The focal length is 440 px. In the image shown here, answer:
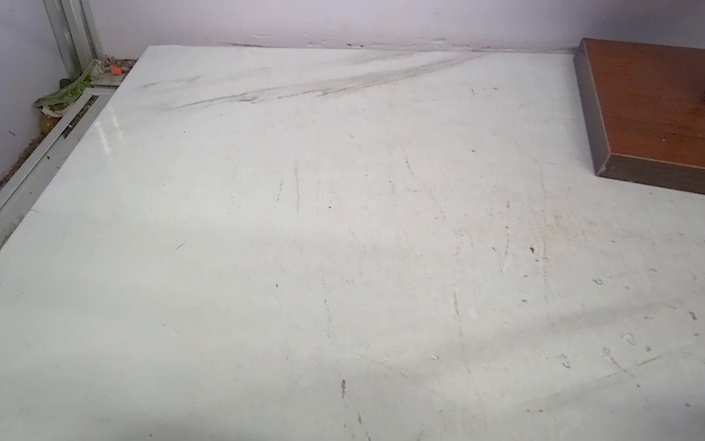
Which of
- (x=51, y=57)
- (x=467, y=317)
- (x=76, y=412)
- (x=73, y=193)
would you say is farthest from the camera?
(x=51, y=57)

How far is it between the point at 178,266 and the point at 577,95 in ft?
1.04

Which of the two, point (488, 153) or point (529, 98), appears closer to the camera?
point (488, 153)

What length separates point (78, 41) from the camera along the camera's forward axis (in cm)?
39.9

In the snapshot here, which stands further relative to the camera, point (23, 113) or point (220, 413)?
point (23, 113)

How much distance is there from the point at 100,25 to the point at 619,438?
486 millimetres

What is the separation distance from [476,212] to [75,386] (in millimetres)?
236

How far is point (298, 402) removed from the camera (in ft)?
0.62

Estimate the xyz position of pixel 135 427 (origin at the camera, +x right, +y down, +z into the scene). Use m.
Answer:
(-0.092, 0.083, 0.170)

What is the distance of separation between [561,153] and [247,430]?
0.26 m

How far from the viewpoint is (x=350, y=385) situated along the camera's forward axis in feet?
0.65

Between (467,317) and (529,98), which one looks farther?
(529,98)

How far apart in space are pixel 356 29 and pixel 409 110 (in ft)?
0.37

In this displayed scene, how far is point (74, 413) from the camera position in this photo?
17.0cm

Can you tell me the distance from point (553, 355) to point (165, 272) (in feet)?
0.63

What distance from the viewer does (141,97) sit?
1.152 ft

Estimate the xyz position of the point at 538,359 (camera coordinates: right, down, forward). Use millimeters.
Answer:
(78, 58, 220)

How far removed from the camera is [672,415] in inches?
8.28

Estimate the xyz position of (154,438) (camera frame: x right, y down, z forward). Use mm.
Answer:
(-83, 86, 169)

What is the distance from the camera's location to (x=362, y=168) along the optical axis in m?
0.31

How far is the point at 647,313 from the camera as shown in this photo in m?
0.24

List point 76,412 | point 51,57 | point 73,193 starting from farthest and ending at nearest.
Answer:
point 51,57 → point 73,193 → point 76,412

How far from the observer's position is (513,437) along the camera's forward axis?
19.4 cm
